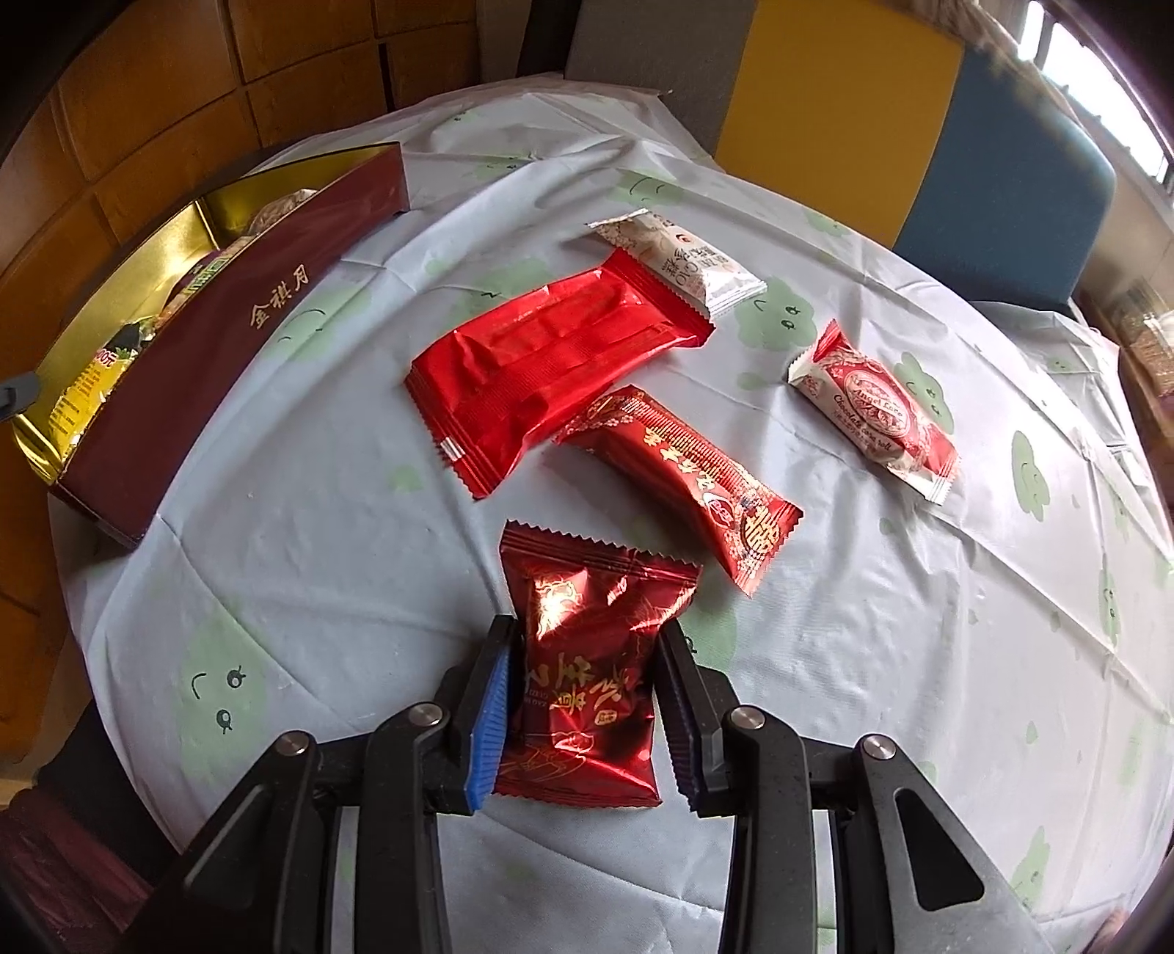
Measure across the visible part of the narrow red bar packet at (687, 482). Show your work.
Physical size ≈ 7.8 cm
Edges: (591, 404), (776, 554)
Apparent size = √((776 - 591)² + (554 - 404)²) = 238 px
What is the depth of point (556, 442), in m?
0.15
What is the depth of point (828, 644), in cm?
12.7
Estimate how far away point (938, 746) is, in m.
0.11
